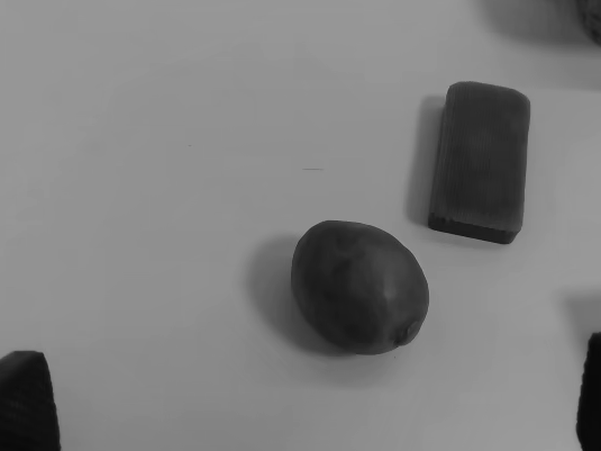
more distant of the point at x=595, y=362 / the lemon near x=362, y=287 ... The lemon near x=362, y=287.
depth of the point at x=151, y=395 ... 262 millimeters.
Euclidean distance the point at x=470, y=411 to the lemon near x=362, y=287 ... 70 millimeters.
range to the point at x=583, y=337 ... 280 millimeters.
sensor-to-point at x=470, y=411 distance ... 266 millimeters.
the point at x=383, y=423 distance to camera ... 262 millimeters.
